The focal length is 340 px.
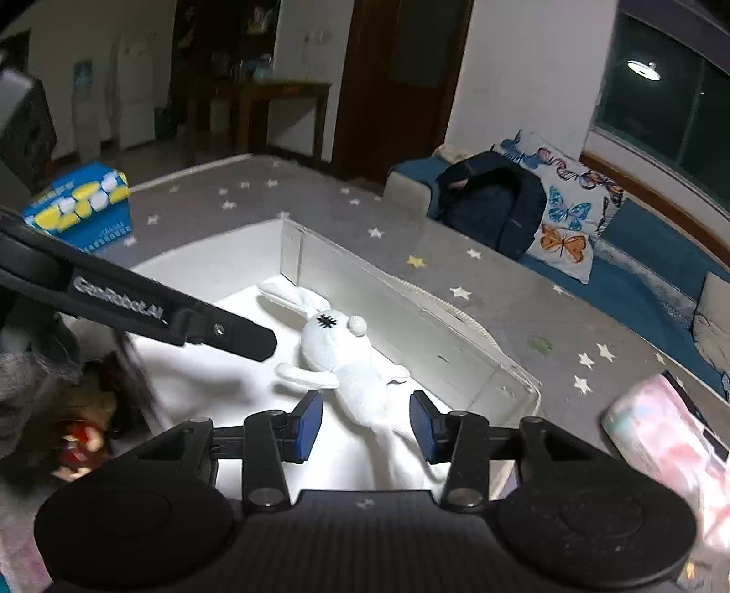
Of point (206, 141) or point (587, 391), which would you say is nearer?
point (587, 391)

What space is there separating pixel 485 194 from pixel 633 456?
1.11 m

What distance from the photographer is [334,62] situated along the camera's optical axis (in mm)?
1954

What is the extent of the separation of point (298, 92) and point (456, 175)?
1.56 metres

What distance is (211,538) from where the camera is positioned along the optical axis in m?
0.04

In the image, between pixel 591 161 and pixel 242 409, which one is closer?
pixel 242 409

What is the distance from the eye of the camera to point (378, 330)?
0.29m

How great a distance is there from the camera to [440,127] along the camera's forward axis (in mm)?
1799

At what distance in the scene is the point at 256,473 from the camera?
0.06m

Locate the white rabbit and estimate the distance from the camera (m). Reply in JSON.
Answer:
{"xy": [340, 361], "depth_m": 0.235}

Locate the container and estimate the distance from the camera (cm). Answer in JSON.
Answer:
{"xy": [402, 300], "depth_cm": 25.9}

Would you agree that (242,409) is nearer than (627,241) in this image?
Yes

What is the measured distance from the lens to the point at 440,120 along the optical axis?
5.813 feet

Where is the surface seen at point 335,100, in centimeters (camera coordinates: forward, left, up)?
(211.6, 22.0, 158.2)

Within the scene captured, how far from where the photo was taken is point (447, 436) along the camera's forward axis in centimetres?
9.6

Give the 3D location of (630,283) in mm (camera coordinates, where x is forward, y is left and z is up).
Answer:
(1258, -1278, 153)

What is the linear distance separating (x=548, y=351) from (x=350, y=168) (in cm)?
250.7

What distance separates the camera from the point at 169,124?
3.24 m

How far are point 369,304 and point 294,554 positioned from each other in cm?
24.8
